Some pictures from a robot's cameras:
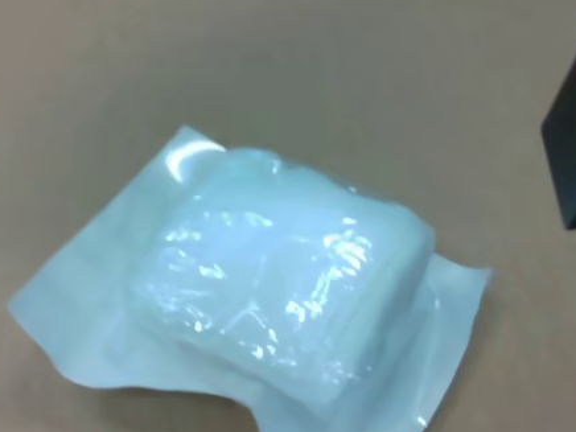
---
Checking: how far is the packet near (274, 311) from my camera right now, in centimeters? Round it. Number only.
15
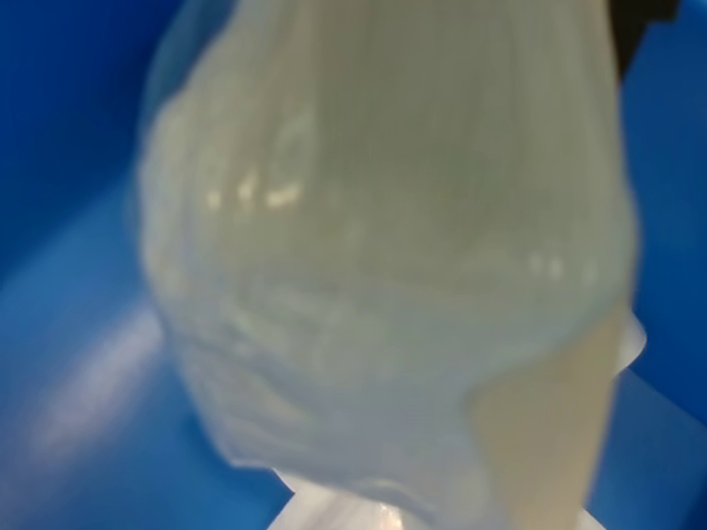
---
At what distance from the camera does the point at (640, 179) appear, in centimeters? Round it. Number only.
20
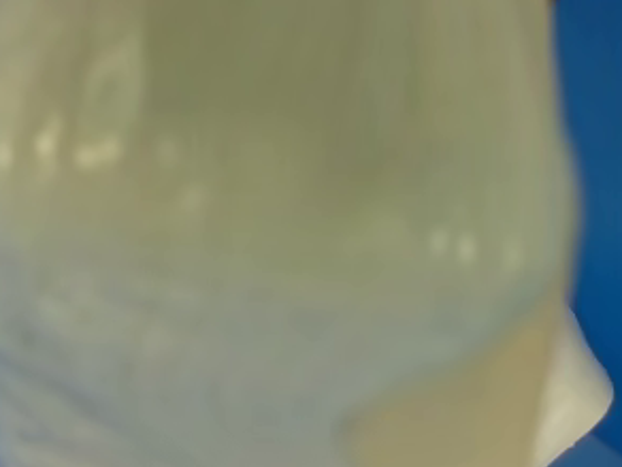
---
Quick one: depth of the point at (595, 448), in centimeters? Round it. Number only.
26
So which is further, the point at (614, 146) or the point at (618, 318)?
point at (618, 318)
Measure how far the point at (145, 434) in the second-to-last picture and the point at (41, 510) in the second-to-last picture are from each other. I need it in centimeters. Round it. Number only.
3
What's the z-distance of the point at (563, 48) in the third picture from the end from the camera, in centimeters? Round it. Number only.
23
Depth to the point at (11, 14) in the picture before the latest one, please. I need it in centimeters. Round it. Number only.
22
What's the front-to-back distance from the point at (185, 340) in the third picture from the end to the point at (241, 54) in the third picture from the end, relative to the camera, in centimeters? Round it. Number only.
8
